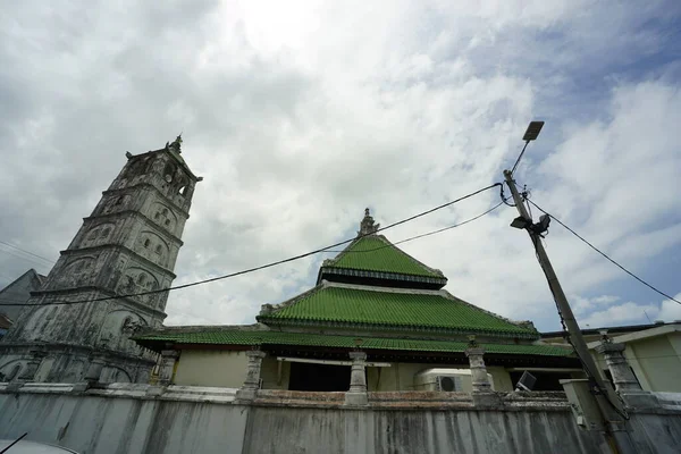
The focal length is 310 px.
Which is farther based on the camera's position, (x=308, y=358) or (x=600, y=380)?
(x=308, y=358)

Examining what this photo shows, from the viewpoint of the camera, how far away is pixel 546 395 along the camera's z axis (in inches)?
372

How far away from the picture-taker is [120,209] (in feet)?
109

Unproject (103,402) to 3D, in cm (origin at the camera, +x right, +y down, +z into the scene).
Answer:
(-822, 609, 1062)

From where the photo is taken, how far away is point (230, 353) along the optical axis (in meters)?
12.1

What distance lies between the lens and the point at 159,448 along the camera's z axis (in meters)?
9.36

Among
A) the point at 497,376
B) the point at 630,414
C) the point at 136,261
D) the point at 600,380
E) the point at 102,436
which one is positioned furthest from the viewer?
the point at 136,261

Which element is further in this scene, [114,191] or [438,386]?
[114,191]

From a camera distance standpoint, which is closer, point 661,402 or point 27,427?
point 661,402

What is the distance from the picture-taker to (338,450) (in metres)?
8.88

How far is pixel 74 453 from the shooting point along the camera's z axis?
14.7ft

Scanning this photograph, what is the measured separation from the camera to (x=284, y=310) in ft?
47.3

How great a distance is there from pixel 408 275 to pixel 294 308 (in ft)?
24.4

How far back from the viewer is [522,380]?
10.2 metres

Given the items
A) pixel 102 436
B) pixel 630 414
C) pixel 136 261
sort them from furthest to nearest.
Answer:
pixel 136 261
pixel 102 436
pixel 630 414

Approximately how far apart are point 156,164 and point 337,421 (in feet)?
126

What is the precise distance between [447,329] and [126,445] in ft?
42.2

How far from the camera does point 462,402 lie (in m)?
9.32

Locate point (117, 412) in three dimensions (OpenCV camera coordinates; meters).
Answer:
(-7.51, 6.25, 10.30)

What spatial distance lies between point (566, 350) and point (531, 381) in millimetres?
5347

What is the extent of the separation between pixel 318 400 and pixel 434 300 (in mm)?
10274

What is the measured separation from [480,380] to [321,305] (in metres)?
7.89

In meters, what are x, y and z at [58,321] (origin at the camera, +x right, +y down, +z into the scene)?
(-23.26, 7.82, 25.22)
